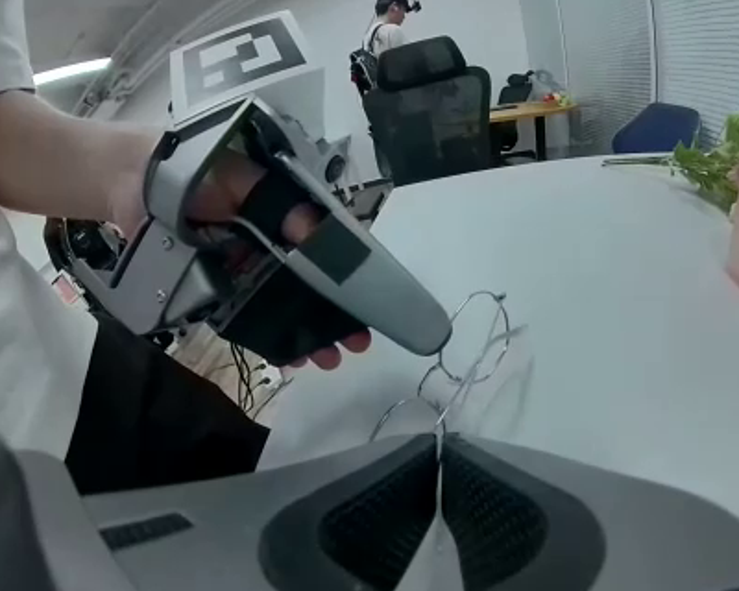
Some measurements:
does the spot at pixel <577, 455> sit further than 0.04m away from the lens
yes
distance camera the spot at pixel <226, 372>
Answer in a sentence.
It's 1.529m away.
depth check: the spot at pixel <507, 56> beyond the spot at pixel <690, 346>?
yes
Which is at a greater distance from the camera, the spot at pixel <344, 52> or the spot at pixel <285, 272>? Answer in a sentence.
The spot at pixel <344, 52> is further.
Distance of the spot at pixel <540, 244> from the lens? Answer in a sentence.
I'd say 0.240m.
